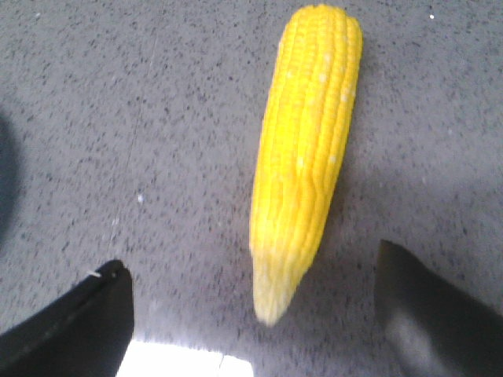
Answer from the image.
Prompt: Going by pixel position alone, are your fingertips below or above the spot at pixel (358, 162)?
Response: below

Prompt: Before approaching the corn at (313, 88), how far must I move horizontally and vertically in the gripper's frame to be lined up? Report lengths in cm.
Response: right by 3.2 centimeters, up by 4.2 centimeters

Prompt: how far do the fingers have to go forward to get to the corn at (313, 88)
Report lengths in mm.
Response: 123 millimeters

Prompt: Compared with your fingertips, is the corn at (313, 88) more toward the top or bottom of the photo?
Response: top

